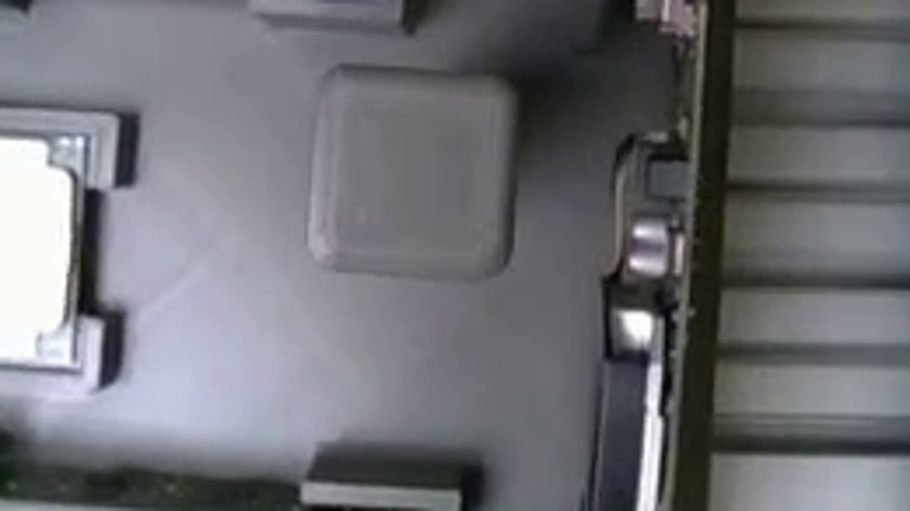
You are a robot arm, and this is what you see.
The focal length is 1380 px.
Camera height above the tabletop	34.0 centimetres
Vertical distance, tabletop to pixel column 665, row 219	8.1 centimetres
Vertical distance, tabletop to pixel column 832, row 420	0.0 centimetres
